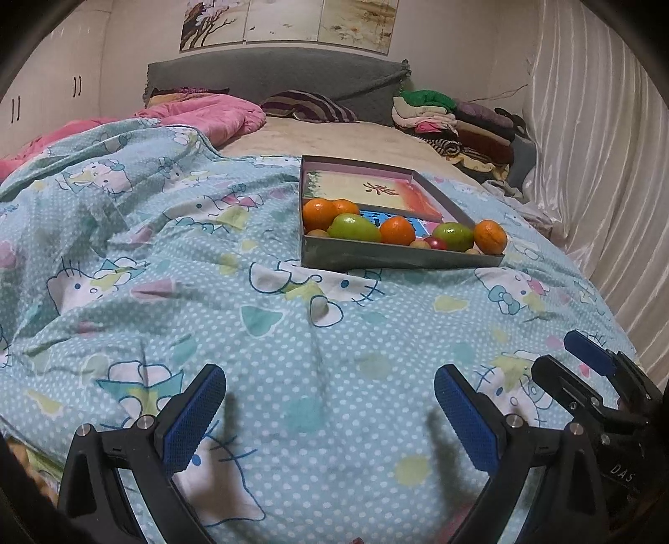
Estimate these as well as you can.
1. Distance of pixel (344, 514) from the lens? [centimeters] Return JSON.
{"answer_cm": 9.0}
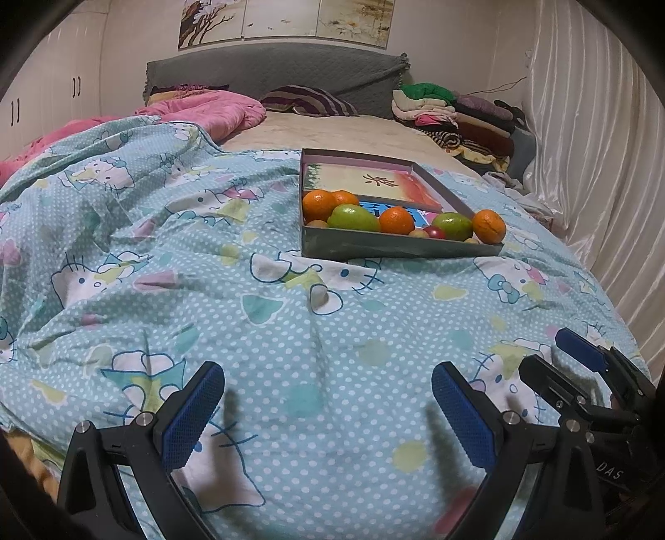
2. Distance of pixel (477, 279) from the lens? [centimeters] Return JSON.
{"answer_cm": 23.2}
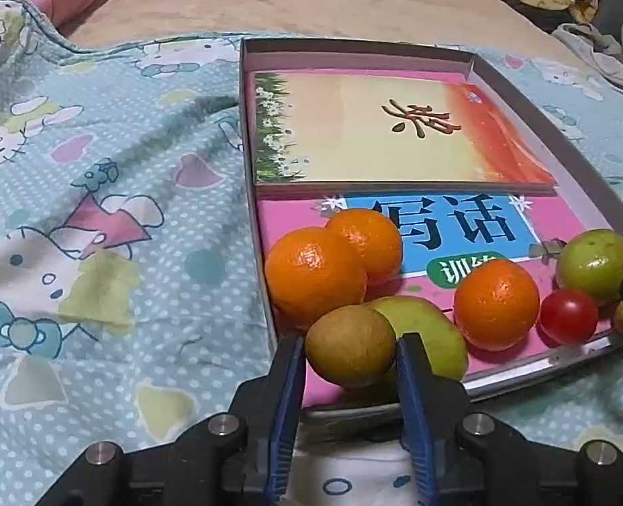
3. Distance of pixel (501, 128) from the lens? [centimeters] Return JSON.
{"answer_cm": 28.8}
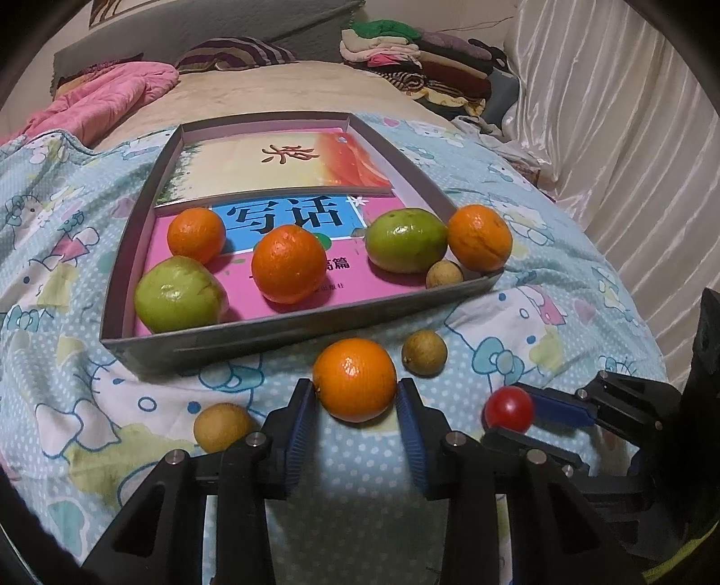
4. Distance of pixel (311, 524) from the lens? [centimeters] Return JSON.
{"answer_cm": 9.1}
